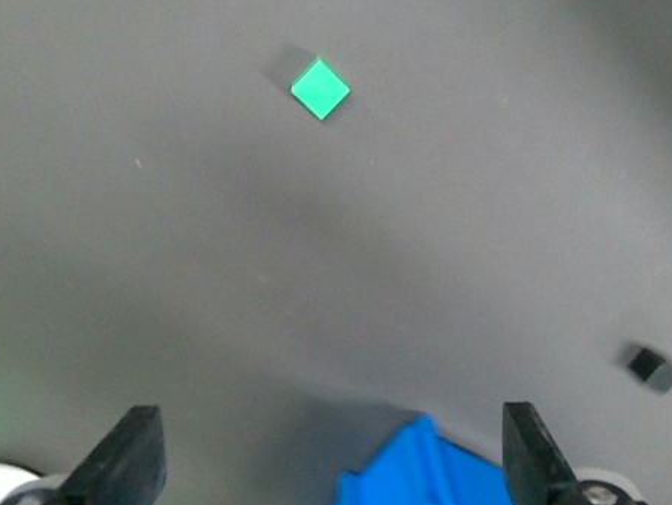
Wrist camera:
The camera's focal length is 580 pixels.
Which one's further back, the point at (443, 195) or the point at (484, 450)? point at (484, 450)
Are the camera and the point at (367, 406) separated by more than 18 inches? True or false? true
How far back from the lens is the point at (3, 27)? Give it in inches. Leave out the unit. 18.8
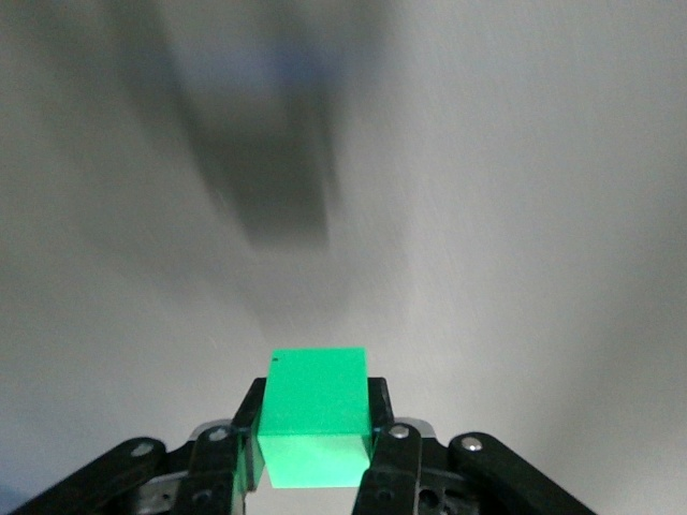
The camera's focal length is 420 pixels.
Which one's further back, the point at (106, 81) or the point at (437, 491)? point at (106, 81)
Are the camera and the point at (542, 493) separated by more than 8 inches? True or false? false
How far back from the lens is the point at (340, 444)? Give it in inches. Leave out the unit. 5.0
